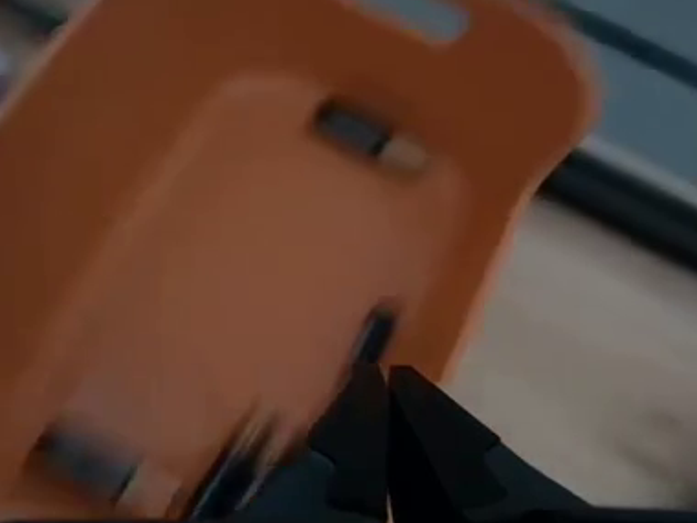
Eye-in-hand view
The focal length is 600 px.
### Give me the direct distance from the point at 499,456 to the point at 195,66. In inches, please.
7.9 inches

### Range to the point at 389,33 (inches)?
8.4 inches

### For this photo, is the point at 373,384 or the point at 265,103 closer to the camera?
the point at 373,384

